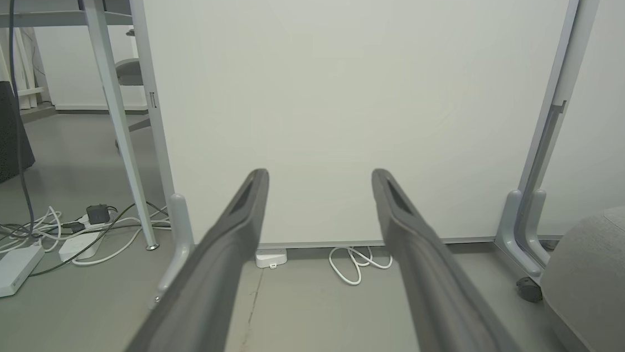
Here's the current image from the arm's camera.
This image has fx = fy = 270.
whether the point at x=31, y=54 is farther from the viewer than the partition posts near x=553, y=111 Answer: Yes.
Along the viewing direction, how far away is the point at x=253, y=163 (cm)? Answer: Around 72.4 cm.
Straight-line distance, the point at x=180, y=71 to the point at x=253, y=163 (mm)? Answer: Around 273 mm.
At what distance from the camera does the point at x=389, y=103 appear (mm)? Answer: Around 660 mm.
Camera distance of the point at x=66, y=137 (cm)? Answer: Around 219.2 cm.
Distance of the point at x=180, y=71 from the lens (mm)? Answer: Around 629 mm.
